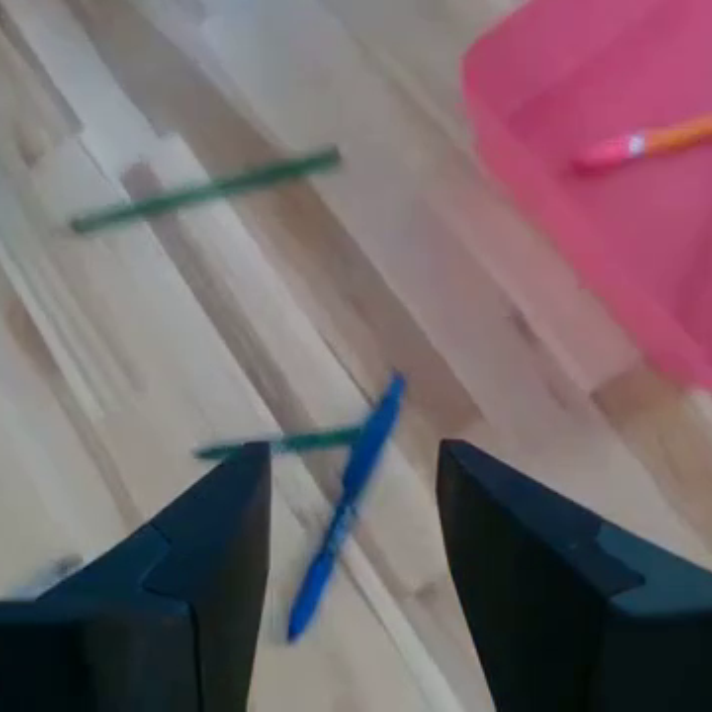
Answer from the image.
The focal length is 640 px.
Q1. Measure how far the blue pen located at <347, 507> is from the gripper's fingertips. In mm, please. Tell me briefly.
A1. 216 millimetres.

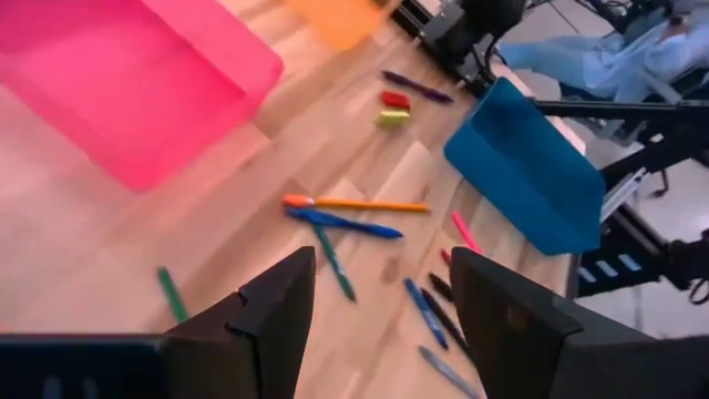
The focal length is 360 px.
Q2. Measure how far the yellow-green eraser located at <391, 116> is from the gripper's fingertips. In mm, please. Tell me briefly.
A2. 406 millimetres.

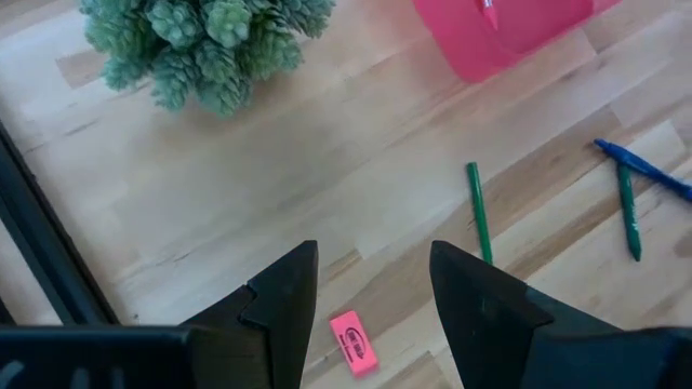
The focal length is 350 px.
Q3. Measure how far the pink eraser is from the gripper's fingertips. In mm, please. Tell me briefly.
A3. 182 millimetres.

